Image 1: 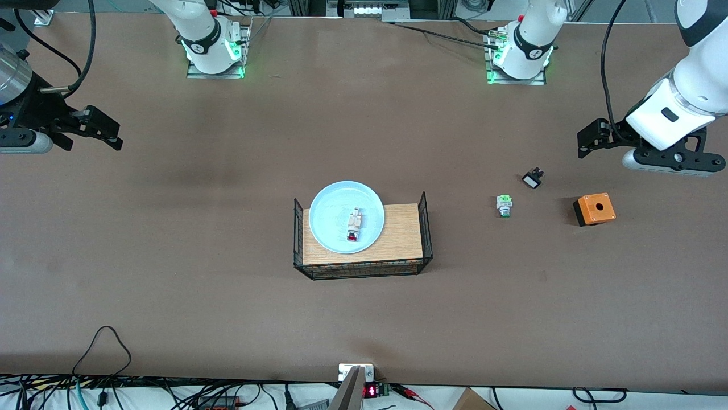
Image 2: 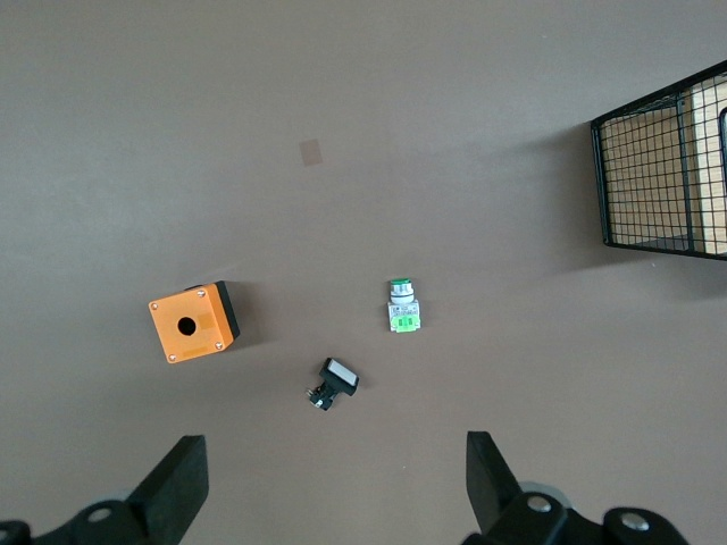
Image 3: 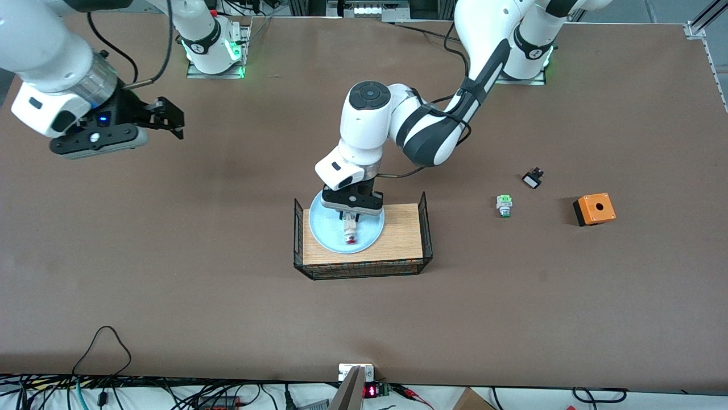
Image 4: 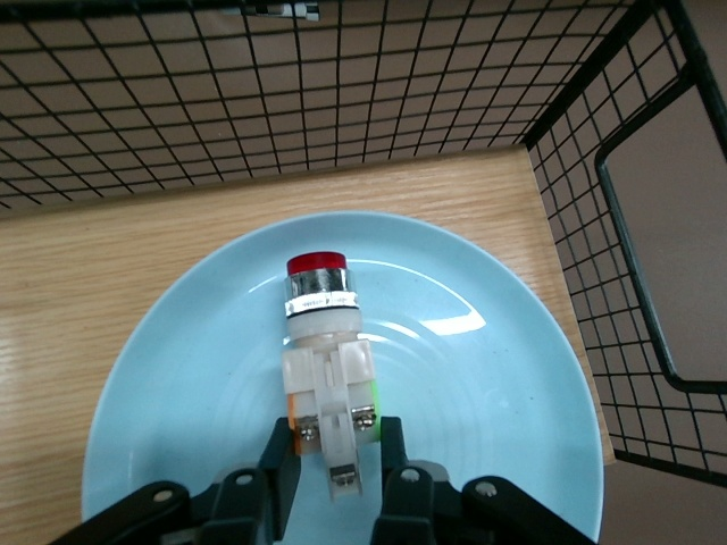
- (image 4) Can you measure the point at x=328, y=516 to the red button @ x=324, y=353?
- approximately 63 millimeters
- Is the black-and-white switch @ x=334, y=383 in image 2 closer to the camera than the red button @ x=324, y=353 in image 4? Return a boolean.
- false
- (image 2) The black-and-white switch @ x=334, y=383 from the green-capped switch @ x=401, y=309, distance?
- approximately 125 millimeters
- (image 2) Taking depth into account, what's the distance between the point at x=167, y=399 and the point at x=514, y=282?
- approximately 482 millimeters
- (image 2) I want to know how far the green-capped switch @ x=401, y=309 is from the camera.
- approximately 544 millimeters
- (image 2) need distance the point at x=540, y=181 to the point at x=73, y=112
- approximately 580 millimeters
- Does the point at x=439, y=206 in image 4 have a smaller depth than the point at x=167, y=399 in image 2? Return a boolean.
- true
